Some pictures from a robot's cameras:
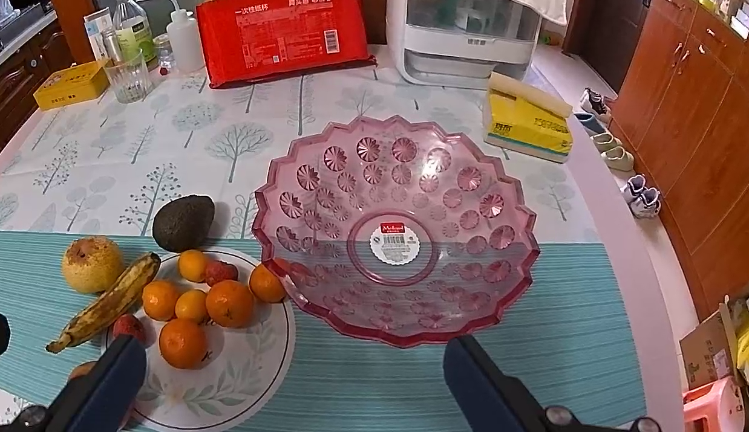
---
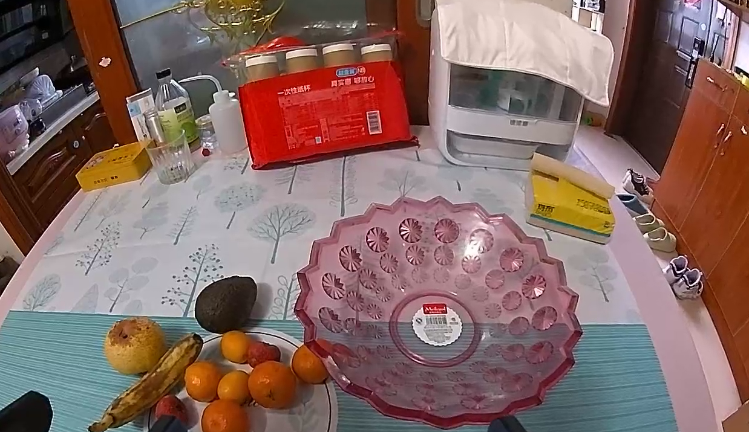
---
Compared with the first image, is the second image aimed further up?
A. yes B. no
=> A
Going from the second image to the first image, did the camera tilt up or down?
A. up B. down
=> B
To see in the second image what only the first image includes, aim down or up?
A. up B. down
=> B
